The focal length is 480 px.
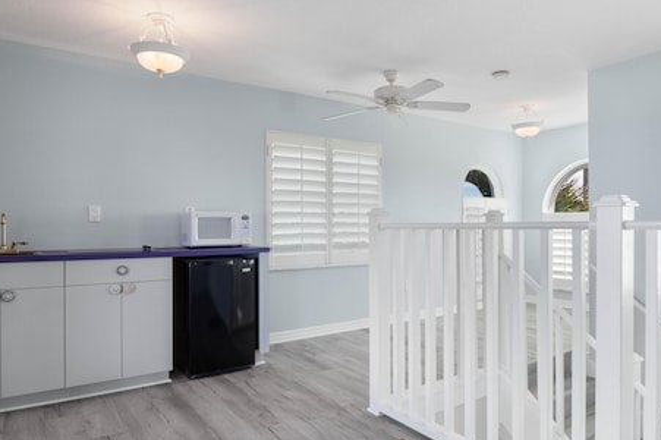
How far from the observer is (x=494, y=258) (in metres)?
2.01

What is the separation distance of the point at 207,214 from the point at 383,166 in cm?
227

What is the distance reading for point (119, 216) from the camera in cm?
396

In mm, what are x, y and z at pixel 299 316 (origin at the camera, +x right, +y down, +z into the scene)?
(-291, 952, 4755)

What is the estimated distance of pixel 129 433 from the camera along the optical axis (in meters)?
2.66

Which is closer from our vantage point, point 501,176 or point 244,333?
point 244,333

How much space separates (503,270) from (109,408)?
2.64 m

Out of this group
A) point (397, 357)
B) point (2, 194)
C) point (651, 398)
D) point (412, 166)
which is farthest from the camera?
point (412, 166)

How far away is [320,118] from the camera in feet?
16.2

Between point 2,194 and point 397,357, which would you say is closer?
point 397,357

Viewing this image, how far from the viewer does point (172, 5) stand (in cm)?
302

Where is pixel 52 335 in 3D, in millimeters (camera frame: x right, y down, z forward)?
(-1709, 718, 3124)

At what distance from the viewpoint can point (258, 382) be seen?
3.46m

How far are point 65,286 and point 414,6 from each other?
2.77 metres

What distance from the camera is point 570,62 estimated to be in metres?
3.85

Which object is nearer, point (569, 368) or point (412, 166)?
point (569, 368)

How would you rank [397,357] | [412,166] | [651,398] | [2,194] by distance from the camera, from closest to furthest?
[651,398]
[397,357]
[2,194]
[412,166]

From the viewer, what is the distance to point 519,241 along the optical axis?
6.01ft

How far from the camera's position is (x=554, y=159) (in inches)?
255

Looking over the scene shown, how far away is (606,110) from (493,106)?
1461 millimetres

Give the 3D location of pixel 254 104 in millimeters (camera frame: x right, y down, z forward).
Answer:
(-690, -1061, 4598)

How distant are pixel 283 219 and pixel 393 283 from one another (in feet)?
7.34

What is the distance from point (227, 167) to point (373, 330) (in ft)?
7.64
